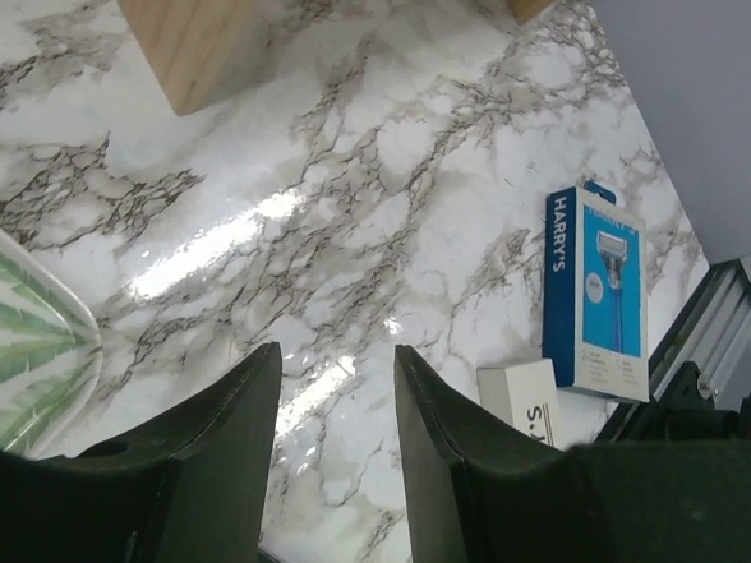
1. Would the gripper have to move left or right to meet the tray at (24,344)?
left
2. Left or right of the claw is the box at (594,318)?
Hmm, right.
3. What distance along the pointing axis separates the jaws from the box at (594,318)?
191mm or so.
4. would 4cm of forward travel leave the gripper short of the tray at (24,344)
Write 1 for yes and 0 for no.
1
